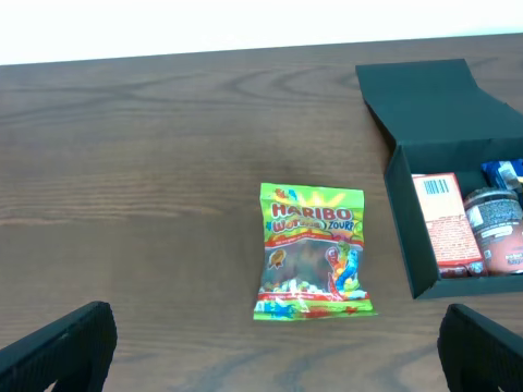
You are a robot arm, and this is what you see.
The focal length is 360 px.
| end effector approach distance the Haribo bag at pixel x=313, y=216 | 334 millimetres. |
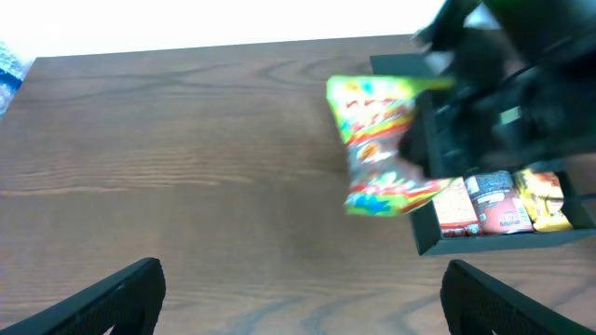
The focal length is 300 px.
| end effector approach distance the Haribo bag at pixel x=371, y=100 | 251 millimetres. |
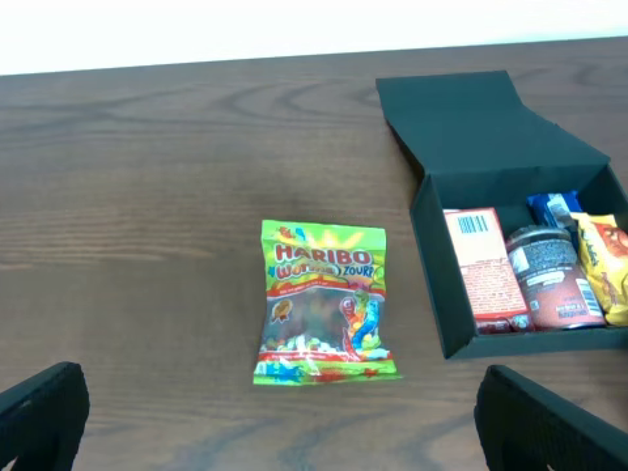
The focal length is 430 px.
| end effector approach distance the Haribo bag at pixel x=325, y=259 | 334 millimetres. |
